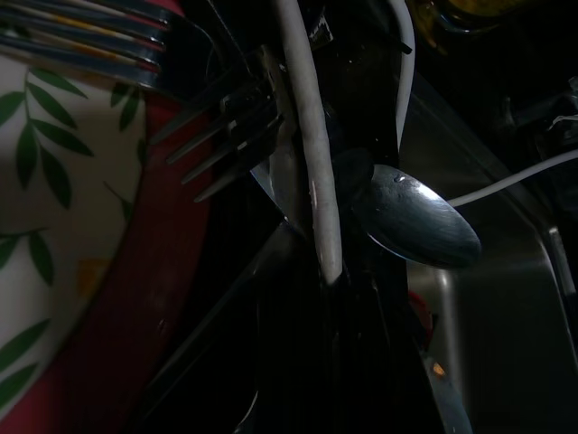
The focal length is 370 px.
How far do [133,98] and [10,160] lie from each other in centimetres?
3.9

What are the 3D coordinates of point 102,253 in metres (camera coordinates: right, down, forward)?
(-0.055, 0.011, 0.104)

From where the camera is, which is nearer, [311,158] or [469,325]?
[311,158]

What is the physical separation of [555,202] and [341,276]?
2.106 feet

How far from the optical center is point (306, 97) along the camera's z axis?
7.8cm

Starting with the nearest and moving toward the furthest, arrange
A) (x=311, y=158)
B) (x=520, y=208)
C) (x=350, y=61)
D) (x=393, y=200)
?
(x=311, y=158) → (x=393, y=200) → (x=350, y=61) → (x=520, y=208)

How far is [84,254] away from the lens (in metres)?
0.10

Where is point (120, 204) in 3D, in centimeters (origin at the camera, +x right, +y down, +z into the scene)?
(-5.2, -0.3, 11.0)

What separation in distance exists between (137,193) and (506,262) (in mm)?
631

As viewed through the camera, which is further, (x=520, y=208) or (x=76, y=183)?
(x=520, y=208)

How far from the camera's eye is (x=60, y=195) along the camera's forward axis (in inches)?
3.95

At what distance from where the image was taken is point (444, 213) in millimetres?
143

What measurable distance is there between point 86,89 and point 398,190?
0.11 metres

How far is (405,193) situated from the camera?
139mm

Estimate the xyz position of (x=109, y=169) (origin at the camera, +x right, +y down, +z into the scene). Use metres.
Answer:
(-0.055, -0.014, 0.110)

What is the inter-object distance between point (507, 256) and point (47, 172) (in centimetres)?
64.8

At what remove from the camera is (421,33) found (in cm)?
33.1

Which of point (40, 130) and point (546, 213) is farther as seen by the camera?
point (546, 213)

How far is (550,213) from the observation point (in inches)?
22.51

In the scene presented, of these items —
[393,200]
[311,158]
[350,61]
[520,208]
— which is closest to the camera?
[311,158]

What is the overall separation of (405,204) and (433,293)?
55.7 centimetres

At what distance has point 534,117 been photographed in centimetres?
42.8

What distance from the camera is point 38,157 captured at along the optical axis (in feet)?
0.33
